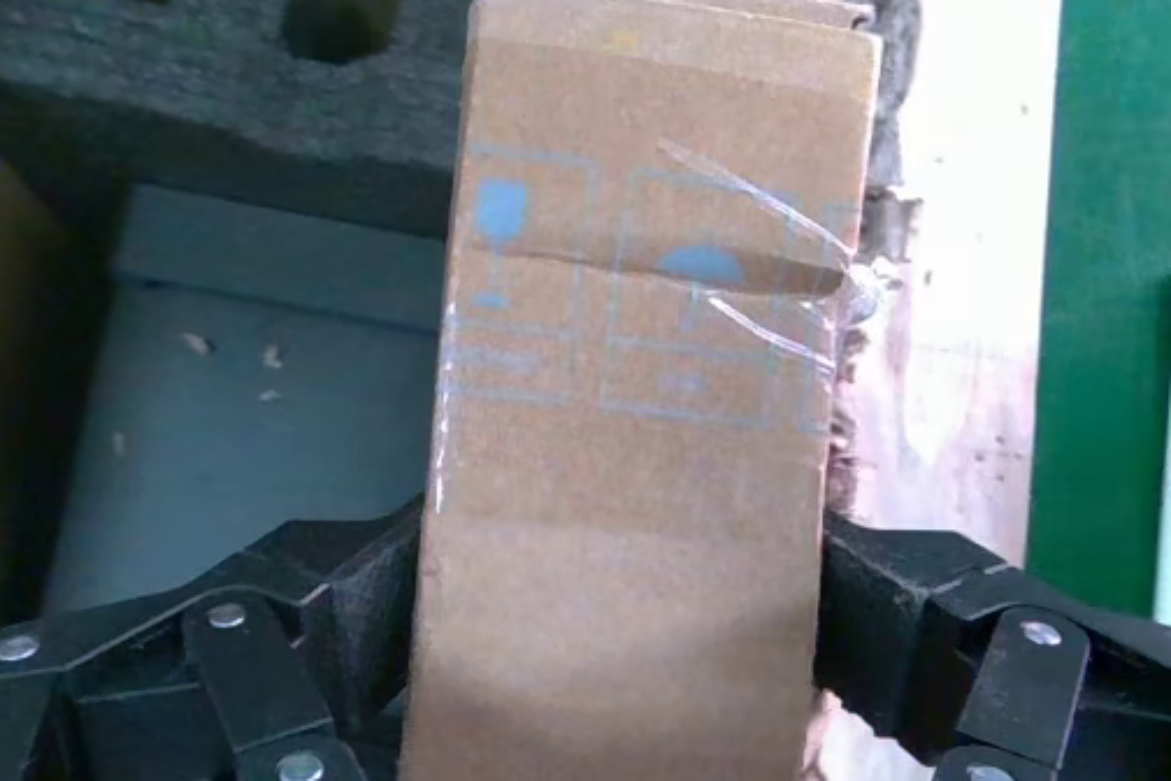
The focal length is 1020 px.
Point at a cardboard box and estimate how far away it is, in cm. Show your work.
Pixel: (670, 96)
Edge pixels: (435, 437), (821, 475)
Size in pixels = √((821 − 435)² + (475 − 437)²) = 388 px
True size ≈ 4.9 cm
Depth = focal length × true size ÷ size in pixels = 1020 × 4.9 ÷ 388 = 12.9 cm
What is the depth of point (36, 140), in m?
0.399
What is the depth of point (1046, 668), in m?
0.100
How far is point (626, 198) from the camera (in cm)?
12.7
